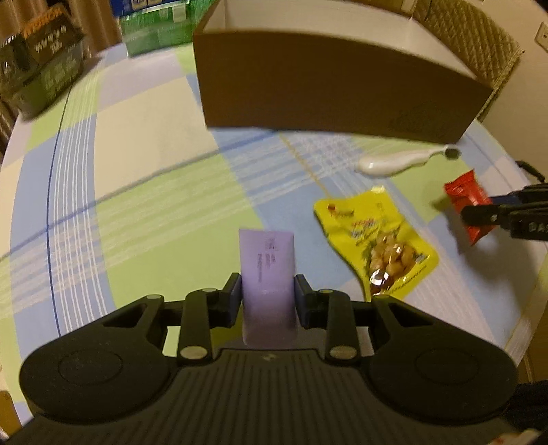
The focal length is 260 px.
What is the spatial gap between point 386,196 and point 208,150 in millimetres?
186

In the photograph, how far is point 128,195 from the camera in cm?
22.5

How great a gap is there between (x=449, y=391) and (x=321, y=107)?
25.9cm

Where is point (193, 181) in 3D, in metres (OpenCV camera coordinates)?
(-0.073, -0.035, 0.237)

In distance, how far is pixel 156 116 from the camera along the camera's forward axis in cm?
28.1

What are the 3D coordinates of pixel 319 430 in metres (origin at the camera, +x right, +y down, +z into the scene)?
(0.010, 0.041, 0.035)

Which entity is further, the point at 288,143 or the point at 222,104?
the point at 288,143

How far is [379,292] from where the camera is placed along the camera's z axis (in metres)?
0.181

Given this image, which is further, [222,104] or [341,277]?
[222,104]

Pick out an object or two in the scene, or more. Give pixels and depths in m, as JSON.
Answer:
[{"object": "purple tube", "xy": [267, 274], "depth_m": 0.146}]

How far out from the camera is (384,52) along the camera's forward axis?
17.8cm

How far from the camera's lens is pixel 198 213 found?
8.68 inches

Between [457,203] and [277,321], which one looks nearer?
[277,321]

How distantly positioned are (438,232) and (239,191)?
20.4 centimetres

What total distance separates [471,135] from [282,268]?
40.3 cm

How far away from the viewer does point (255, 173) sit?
24.5 cm

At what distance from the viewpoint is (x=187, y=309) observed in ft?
0.277

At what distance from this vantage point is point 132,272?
0.623ft
